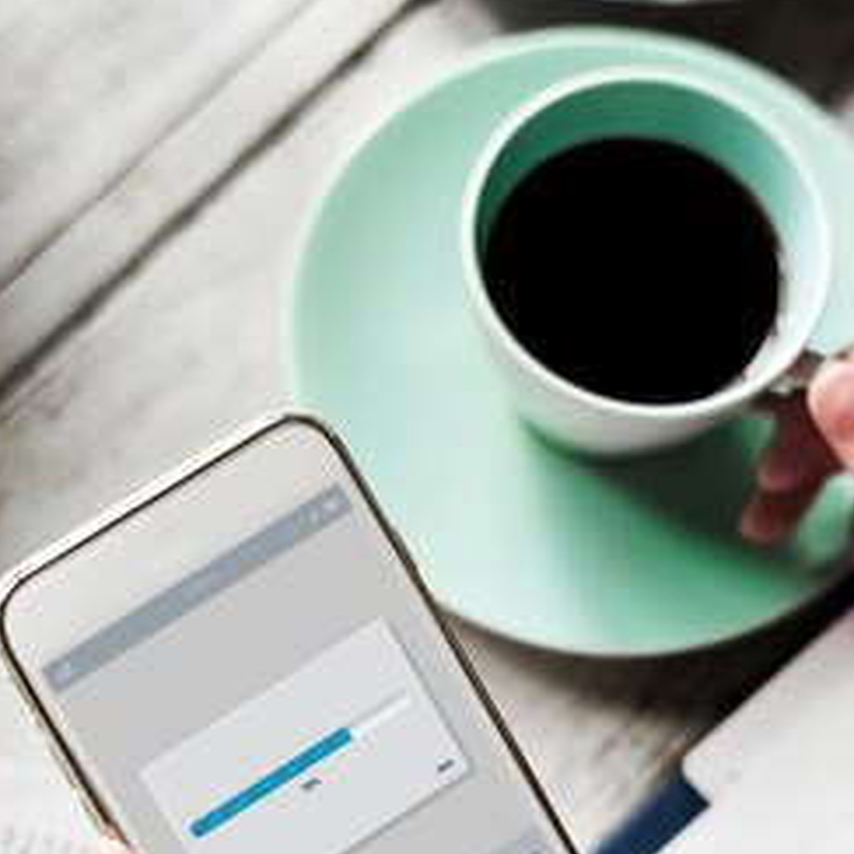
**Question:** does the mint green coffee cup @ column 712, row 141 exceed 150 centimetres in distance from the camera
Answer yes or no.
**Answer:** no

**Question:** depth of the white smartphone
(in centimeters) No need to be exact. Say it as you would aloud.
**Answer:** sixty-one centimetres

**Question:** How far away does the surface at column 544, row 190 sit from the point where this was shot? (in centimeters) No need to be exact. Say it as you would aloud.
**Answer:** sixty-five centimetres

